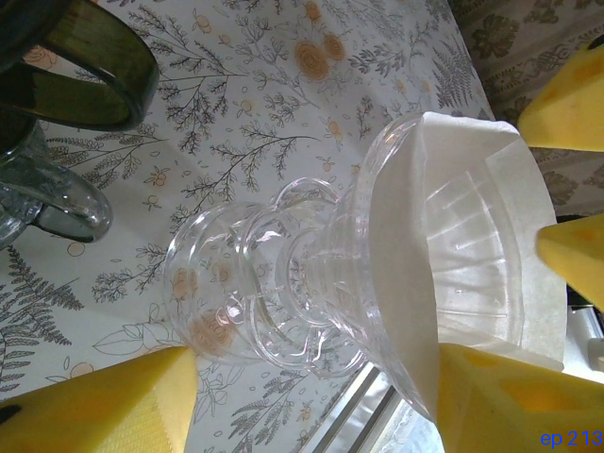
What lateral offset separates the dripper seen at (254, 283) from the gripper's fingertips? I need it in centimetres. left by 3.9
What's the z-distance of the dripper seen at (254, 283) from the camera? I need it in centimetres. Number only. 26.8
